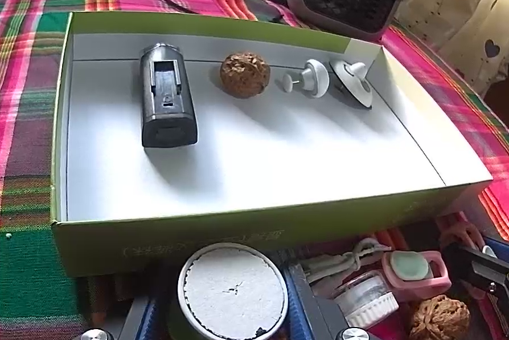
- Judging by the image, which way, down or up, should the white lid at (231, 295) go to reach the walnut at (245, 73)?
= up
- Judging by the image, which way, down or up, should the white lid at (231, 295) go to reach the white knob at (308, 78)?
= up
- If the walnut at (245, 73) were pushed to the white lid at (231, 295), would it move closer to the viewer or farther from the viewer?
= closer
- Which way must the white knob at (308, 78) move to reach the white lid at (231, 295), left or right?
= left
